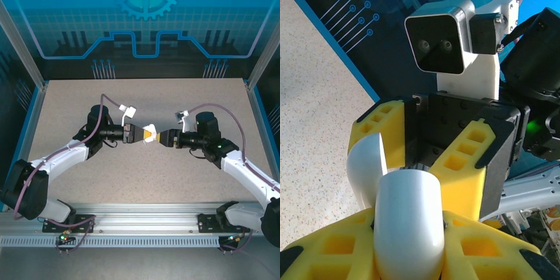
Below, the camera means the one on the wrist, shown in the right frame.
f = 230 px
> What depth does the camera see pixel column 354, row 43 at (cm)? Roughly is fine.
64 cm.
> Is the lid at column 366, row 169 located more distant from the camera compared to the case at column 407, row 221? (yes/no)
Yes.
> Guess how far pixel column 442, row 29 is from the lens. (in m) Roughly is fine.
0.14 m.
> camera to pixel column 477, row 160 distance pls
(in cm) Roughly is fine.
12 cm.
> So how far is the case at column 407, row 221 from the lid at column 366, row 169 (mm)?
39 mm.
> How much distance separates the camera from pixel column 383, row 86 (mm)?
694 mm.
